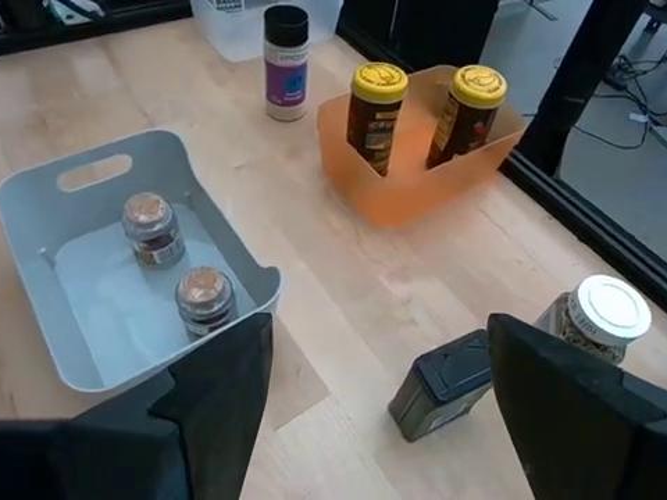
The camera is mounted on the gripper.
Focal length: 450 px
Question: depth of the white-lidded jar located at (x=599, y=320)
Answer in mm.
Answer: ~263 millimetres

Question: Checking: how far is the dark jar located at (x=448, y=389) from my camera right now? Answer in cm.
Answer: ~25.5 centimetres

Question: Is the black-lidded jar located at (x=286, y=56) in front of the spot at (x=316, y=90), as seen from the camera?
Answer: Yes

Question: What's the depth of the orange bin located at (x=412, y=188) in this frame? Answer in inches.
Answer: ~15.4 inches

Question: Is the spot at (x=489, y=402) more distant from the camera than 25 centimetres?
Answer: Yes

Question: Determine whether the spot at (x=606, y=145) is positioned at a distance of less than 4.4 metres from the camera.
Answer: Yes

